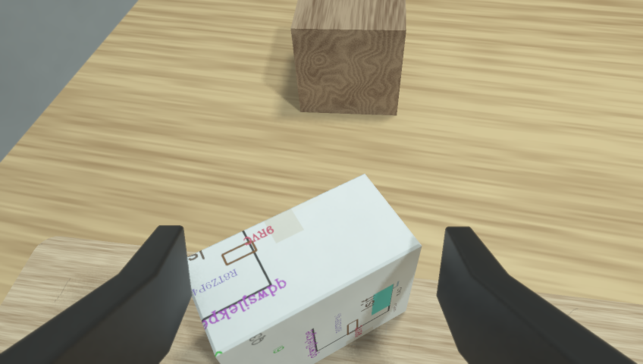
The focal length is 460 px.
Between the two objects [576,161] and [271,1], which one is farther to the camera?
[271,1]

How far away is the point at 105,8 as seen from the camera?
2048mm

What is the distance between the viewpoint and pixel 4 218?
0.707 ft

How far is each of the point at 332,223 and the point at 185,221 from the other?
94 millimetres

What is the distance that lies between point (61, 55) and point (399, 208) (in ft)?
6.679

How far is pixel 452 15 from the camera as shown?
298 millimetres

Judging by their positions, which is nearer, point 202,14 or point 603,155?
point 603,155

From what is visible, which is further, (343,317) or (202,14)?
(202,14)

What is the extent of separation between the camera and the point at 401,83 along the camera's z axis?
10.24 inches

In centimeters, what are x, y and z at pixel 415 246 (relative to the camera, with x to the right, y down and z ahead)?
(2.8, 1.9, 13.6)

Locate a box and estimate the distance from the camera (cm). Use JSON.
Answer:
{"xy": [305, 278], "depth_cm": 13.2}

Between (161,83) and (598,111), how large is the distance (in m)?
0.243

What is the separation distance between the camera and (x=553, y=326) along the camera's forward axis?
0.277 feet

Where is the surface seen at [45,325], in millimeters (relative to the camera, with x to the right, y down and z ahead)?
(-50, 26, 83)

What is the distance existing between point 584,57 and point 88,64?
0.300 metres

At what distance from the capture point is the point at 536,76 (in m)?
0.258

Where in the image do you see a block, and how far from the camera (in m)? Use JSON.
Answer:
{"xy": [349, 55], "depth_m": 0.217}

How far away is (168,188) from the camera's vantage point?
0.727 feet

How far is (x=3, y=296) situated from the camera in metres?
0.190
